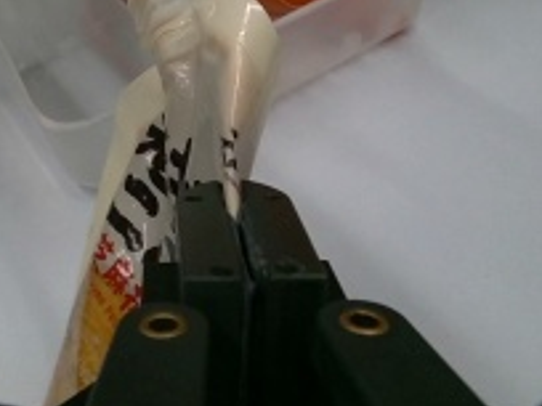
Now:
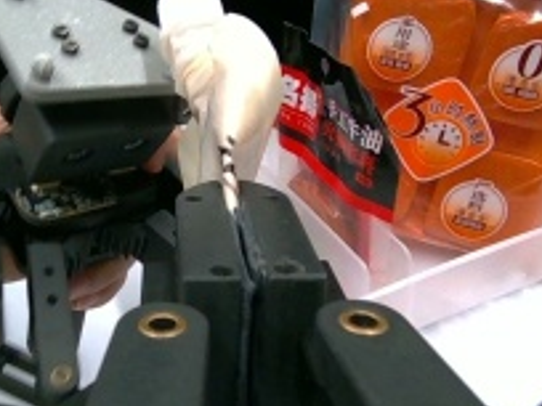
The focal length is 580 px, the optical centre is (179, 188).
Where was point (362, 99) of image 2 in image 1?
out of view
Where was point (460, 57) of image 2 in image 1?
out of view
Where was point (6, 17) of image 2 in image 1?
out of view
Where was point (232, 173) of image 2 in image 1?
moved
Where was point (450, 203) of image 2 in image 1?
out of view
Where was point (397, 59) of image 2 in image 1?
out of view
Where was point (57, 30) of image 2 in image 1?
out of view
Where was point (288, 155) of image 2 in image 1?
out of view
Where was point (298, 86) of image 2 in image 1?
out of view
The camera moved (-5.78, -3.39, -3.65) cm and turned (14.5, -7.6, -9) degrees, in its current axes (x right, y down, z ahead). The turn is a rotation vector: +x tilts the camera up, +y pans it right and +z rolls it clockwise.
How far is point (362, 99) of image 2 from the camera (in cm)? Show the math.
In image 1: out of view, so can't triangulate
Depth by eye: about 25.3 cm
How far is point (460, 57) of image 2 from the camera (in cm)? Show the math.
In image 1: out of view, so can't triangulate
Depth by eye: about 32.0 cm
